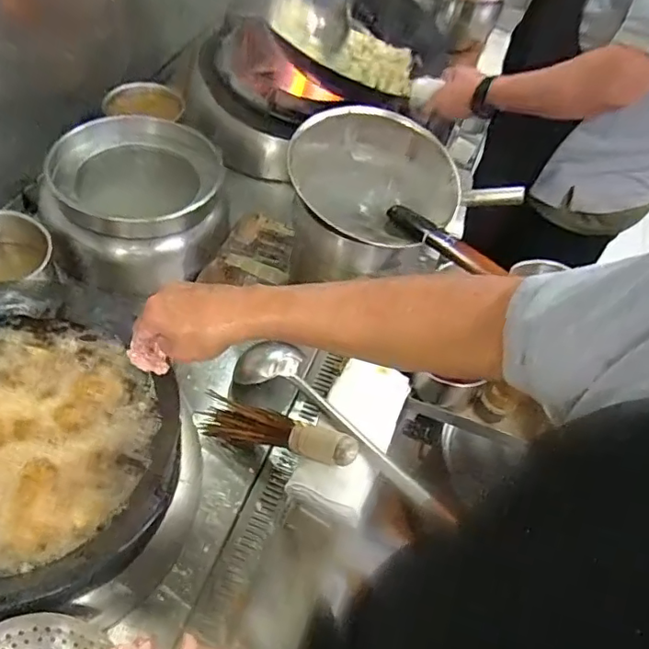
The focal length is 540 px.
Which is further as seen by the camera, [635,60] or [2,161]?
[2,161]

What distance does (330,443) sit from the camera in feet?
2.525

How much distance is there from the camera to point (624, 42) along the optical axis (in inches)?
40.85

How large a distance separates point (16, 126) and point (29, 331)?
0.804m

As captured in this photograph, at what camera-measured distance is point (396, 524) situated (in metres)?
0.725

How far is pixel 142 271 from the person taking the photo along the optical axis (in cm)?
105.1

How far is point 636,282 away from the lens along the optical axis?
36.2cm

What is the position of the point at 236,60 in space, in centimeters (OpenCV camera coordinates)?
(-24.0, -66.2, 153.8)

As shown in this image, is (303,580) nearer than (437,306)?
No

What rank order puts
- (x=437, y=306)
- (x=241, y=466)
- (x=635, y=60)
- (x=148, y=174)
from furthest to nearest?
(x=148, y=174) → (x=635, y=60) → (x=241, y=466) → (x=437, y=306)

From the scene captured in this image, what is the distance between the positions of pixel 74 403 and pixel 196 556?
0.955 feet

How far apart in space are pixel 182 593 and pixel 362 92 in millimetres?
1111

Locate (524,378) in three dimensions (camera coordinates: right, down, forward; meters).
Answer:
(0.152, 0.046, 0.430)

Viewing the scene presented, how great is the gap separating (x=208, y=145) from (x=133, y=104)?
264mm

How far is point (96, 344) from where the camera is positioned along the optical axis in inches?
28.80

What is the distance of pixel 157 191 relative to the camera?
3.875 ft

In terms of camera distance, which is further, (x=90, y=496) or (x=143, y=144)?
(x=143, y=144)

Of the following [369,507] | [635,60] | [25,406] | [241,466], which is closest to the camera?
[25,406]

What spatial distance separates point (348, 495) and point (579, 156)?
890 mm

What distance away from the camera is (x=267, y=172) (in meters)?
1.392

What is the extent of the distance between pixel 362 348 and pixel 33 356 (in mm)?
468

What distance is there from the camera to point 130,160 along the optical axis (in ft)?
3.745

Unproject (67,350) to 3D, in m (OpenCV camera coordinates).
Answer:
(-0.359, 0.039, 0.721)
